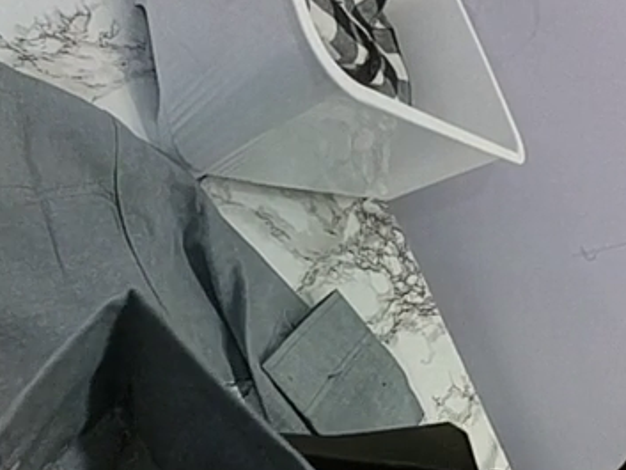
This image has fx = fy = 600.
For point (336, 181) and point (39, 313), whose distance to the camera is larger? Reply in plain English.
Point (336, 181) is the farther one.
What's the range from the camera to point (515, 25)? Reply in plain English.
Estimated at 62.6 cm.
What distance separates point (109, 84) from point (281, 22)? Reply in plain English.
Just about 15.9 cm.
depth from camera for point (4, 327)
Reply in plain English.
Somewhere near 29.2 cm.
Report the depth value at point (304, 316). Reply in plain English.
About 48.6 cm.
I need to know which is nearer the camera, point (109, 84) or point (281, 22). Reply in plain English.
Point (281, 22) sits closer.
